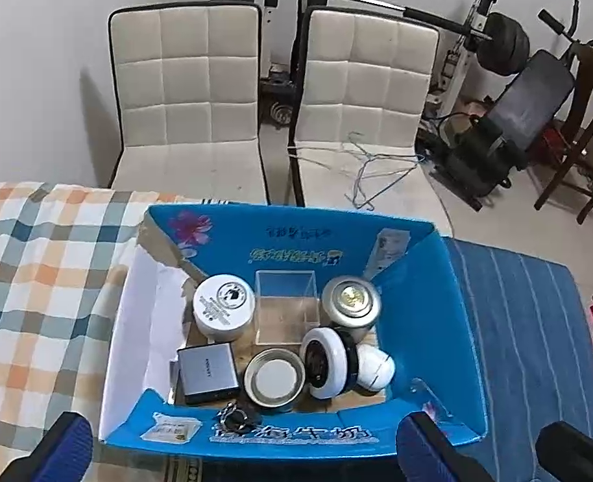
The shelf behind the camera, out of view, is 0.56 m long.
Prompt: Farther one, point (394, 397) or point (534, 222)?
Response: Point (534, 222), I'd say.

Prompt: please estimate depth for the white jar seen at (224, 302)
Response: Close to 0.419 m.

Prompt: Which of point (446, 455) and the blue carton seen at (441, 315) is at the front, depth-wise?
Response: Point (446, 455) is closer.

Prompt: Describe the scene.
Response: A blue cardboard box holding round containers, a clear square container and other small items sits between a checked cloth and a dark blue striped cloth. Behind it are two white padded chairs, one with tangled cords on its seat. Exercise equipment stands at the back right.

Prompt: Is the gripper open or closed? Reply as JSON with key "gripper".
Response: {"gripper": "open"}

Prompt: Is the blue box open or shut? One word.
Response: Open

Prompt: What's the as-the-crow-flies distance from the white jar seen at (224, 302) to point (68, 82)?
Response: It comes to 0.911 m.

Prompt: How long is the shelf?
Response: The shelf is 0.56 m long.

